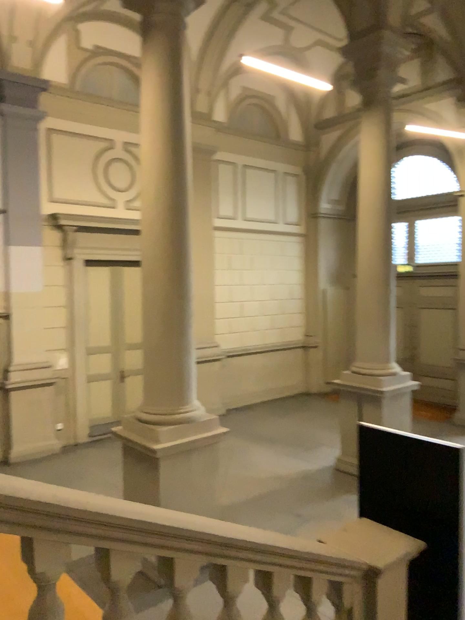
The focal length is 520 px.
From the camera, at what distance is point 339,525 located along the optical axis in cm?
327

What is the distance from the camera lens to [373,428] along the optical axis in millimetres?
3488

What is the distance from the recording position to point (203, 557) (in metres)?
2.12

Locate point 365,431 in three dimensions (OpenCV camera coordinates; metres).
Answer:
(0.90, 0.84, 3.53)

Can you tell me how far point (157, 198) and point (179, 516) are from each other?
11.6ft

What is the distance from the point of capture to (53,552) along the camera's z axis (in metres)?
1.73

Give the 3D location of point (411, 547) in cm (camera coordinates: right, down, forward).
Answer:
(103, 138, 299)

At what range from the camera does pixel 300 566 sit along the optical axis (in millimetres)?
2455

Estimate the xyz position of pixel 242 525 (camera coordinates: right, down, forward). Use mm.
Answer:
(40, 1003, 2391)

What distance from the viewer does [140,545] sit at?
75.5 inches

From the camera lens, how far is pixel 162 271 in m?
4.97

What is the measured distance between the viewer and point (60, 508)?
5.57ft

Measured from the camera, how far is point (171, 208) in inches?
196

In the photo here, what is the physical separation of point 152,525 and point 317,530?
5.41ft
